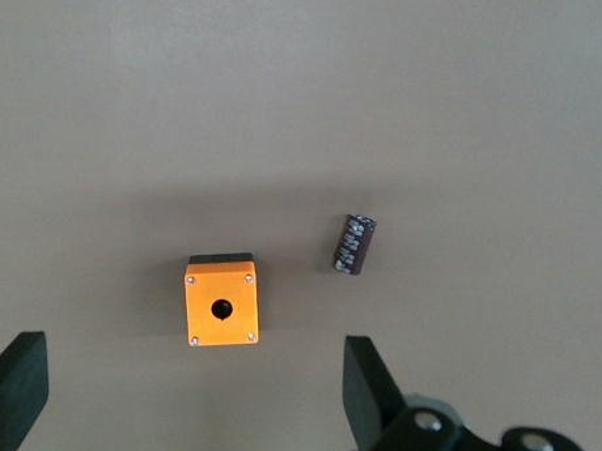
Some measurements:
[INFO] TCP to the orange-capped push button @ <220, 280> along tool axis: 33.7 cm
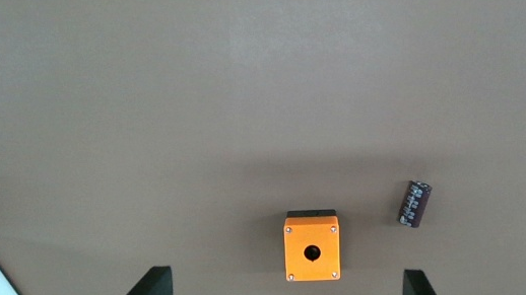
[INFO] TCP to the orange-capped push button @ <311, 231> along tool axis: 33.8 cm
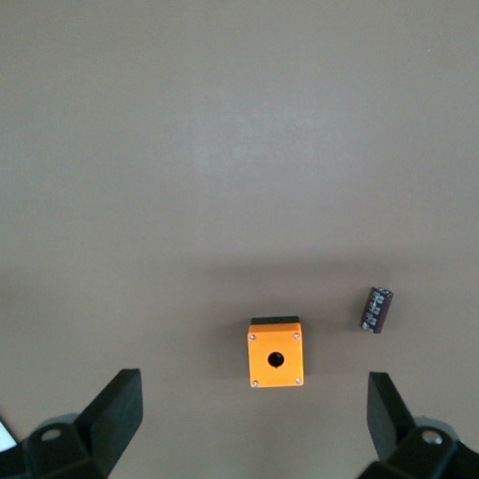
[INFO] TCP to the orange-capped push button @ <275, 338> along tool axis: 33.6 cm
